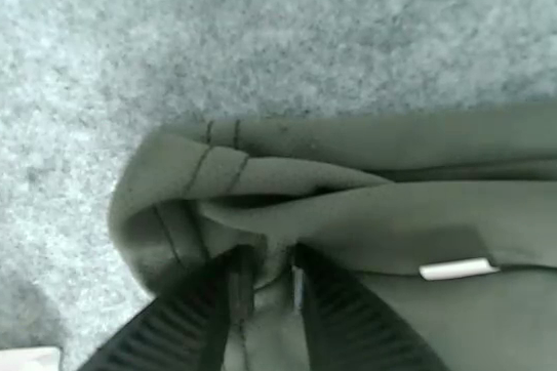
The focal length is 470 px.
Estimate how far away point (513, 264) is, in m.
0.125
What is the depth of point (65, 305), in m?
0.147
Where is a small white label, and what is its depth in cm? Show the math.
Pixel: (455, 268)
Edge pixels: (420, 274), (490, 264)
Span in pixels = sqrt((490 - 420)**2 + (274 - 264)**2) = 71 px
Physical span ~ 1.8 cm
Distance from the camera = focal length * physical span / span in pixels = 470 * 1.8 / 71 = 11.9 cm
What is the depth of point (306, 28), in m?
0.116
